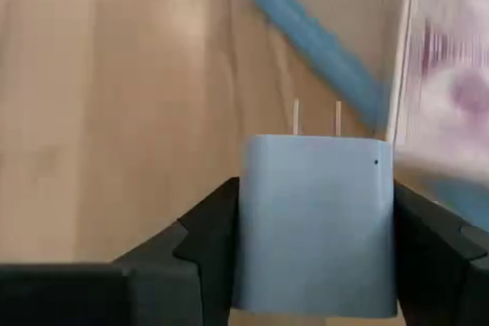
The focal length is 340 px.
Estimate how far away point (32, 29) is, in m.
0.16
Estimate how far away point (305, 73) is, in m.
0.16
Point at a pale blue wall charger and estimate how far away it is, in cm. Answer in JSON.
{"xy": [314, 224], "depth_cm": 8.1}
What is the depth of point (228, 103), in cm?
15.2
